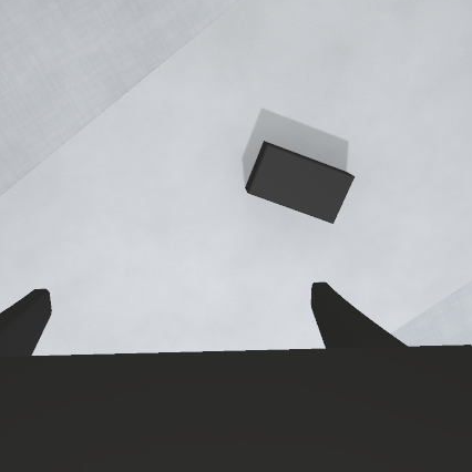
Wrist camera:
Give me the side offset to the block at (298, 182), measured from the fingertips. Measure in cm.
right by 5.9

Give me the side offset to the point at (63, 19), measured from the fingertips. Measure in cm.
left by 6.3

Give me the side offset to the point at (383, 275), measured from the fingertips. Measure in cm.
right by 11.8

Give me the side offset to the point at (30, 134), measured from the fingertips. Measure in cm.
left by 8.7

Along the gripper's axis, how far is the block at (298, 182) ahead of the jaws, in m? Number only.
0.083

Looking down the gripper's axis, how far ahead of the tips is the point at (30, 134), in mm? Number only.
97

